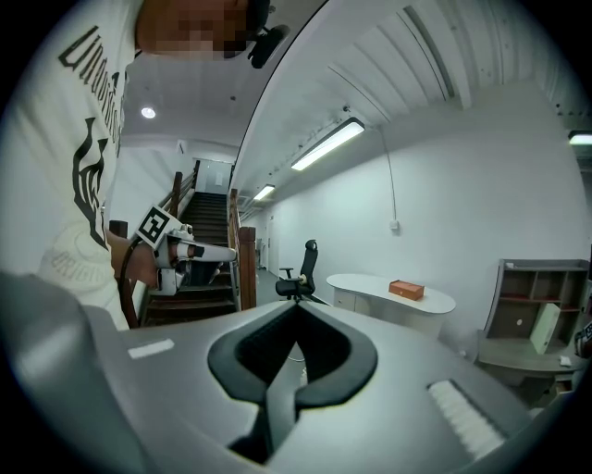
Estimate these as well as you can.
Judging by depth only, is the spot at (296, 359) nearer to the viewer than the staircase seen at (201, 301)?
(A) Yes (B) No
A

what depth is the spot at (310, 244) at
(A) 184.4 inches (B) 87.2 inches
B

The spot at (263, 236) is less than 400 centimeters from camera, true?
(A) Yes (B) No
B

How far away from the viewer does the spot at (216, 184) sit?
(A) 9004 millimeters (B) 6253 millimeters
B

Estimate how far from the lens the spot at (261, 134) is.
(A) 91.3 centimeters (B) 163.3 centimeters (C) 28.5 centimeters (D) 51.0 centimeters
B

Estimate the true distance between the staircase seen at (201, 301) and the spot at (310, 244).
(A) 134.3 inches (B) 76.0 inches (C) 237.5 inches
B

